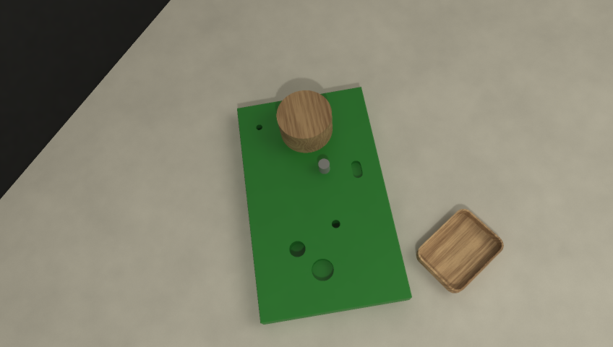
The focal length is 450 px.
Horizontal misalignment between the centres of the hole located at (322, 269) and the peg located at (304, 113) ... 6 in
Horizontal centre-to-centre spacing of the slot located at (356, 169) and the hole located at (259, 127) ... 4 in
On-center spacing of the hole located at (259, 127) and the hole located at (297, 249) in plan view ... 5 in
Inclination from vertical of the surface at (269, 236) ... 90 degrees
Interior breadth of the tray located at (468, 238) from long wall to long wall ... 2 in
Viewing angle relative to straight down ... 23 degrees
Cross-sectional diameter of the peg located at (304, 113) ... 2 in
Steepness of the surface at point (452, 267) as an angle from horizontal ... 0 degrees
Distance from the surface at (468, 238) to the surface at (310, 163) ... 6 in
